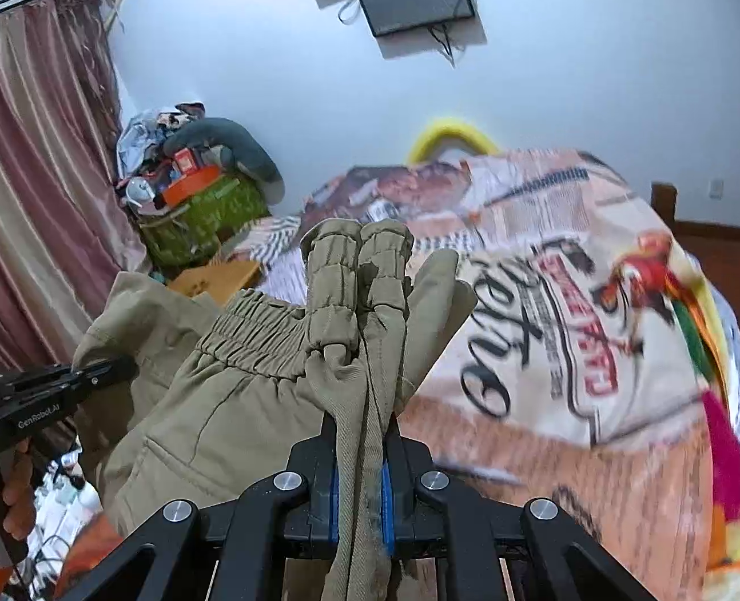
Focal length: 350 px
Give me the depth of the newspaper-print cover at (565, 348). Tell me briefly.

32.4 cm.

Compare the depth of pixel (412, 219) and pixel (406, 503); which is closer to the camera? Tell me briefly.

That would be pixel (406, 503).

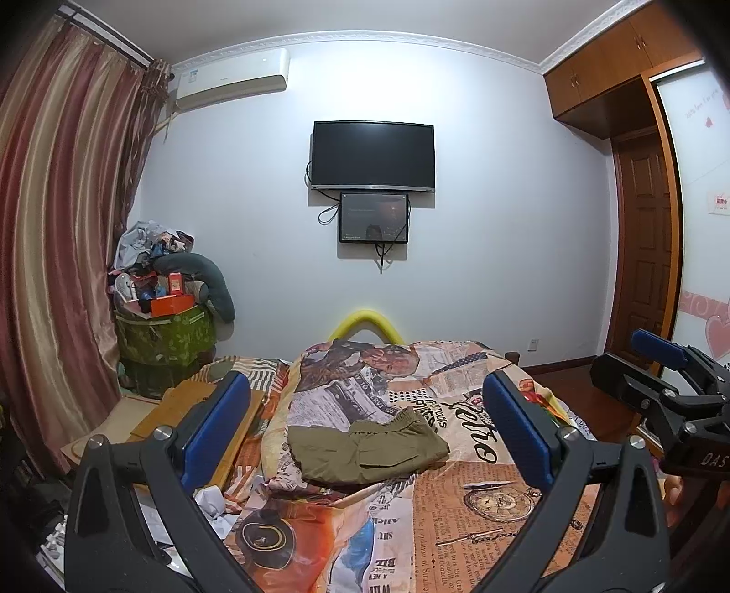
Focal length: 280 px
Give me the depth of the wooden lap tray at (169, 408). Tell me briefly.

64.6 cm.

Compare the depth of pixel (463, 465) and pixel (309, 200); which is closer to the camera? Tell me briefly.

That would be pixel (463, 465).

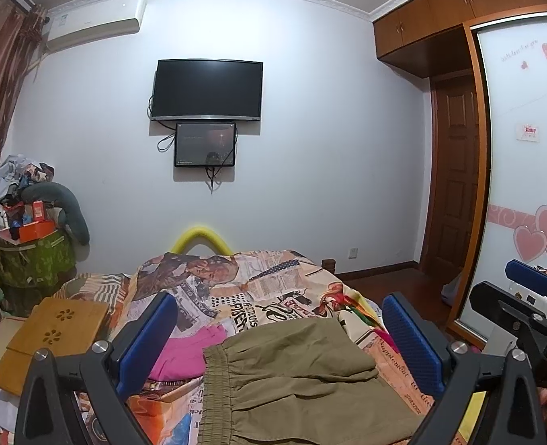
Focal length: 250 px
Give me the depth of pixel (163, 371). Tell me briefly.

46.1 cm.

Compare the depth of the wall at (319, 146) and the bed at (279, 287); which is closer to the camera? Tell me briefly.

That would be the bed.

